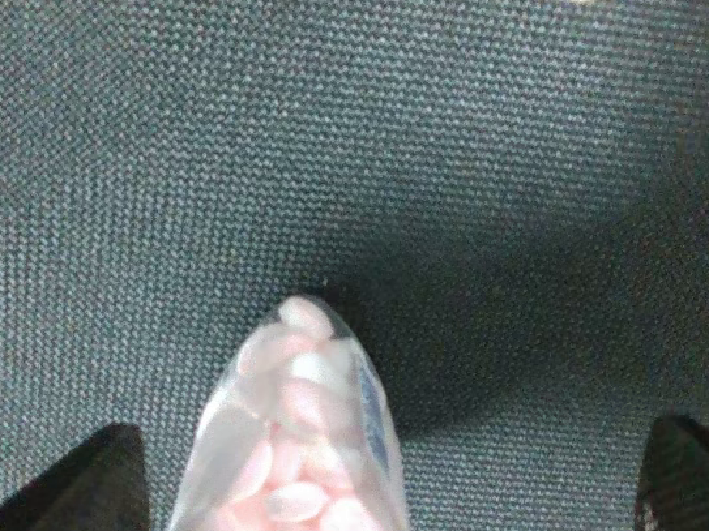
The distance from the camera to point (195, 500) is 11.7 centimetres.
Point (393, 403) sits 17.0 centimetres from the camera.
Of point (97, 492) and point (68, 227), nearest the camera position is point (97, 492).
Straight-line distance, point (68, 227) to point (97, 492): 6.7 centimetres.
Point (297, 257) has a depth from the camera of 15.8 centimetres.
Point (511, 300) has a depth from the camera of 16.2 centimetres.
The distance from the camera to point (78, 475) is 10.1 centimetres.
